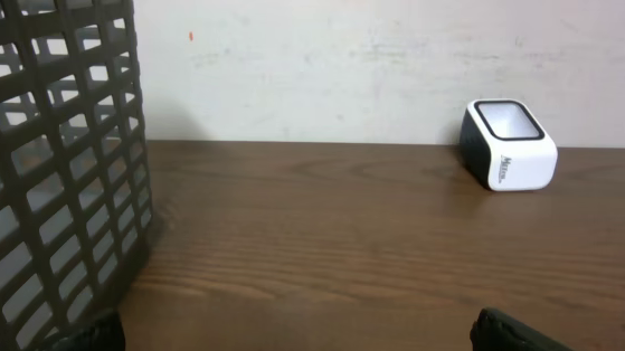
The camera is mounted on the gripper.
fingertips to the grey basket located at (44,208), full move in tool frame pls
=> Left by 14.0 cm, down by 2.0 cm, forward by 10.9 cm.
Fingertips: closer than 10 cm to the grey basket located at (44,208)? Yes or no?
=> No.
